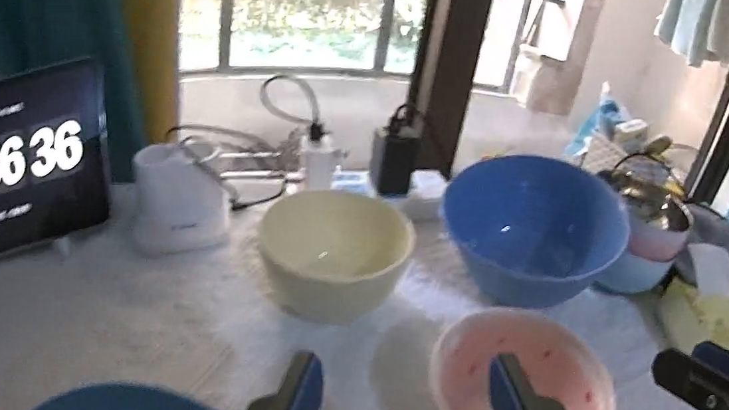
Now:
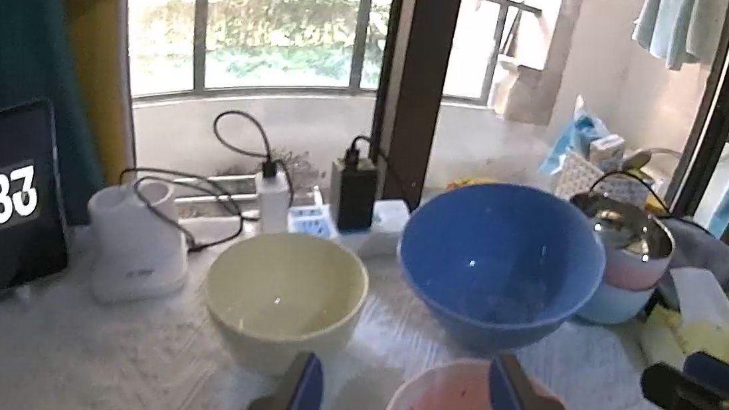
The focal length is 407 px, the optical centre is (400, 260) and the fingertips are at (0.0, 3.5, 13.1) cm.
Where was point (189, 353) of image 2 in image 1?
[234, 301]
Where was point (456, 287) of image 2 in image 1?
[492, 247]
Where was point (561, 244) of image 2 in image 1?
[589, 212]
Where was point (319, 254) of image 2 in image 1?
[365, 210]
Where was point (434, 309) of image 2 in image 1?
[473, 264]
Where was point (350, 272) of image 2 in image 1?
[395, 227]
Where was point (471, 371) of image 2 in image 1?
[509, 321]
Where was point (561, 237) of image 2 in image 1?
[589, 206]
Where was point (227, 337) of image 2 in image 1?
[281, 279]
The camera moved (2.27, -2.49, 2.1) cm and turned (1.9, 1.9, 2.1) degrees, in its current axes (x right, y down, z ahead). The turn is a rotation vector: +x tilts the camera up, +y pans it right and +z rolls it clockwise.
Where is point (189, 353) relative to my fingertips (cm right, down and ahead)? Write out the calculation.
In image 1: (234, 301)
Lens distortion: too large to triangulate
Depth by eye: about 28.3 cm
Right of the camera: about -16.6 cm
Down from the camera: about 7.3 cm
Offset = (right, down, depth) - fingertips = (-16.6, 7.3, 28.3) - (0.0, 3.5, 13.1) = (-16.6, 3.8, 15.2) cm
Would closing now pinch that exact spot? no
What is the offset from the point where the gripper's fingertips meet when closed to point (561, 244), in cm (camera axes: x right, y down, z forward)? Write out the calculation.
In image 1: (589, 212)
Lens distortion: too large to triangulate
Depth by eye: about 34.6 cm
Right of the camera: about 14.5 cm
Down from the camera: about -1.5 cm
Offset = (right, down, depth) - fingertips = (14.5, -1.5, 34.6) - (0.0, 3.5, 13.1) = (14.5, -5.0, 21.5) cm
Would closing now pinch that exact spot? no
